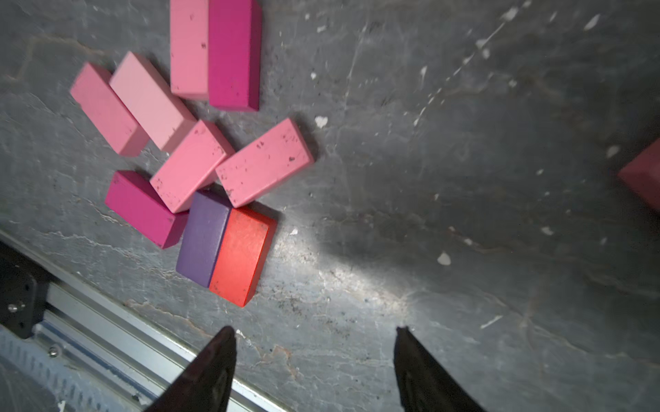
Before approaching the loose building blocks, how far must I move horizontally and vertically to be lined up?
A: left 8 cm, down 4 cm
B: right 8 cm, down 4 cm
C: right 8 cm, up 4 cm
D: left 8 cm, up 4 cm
D: left 8 cm, up 4 cm
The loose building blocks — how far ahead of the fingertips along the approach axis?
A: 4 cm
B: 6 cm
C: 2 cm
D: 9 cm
D: 9 cm
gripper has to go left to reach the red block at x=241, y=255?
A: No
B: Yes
B: Yes
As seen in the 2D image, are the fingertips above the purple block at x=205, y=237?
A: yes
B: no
B: no
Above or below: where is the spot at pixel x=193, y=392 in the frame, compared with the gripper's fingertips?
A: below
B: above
A: below
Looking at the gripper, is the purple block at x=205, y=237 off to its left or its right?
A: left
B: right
A: left
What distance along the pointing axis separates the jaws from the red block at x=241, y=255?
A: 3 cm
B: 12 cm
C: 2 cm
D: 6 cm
D: 6 cm
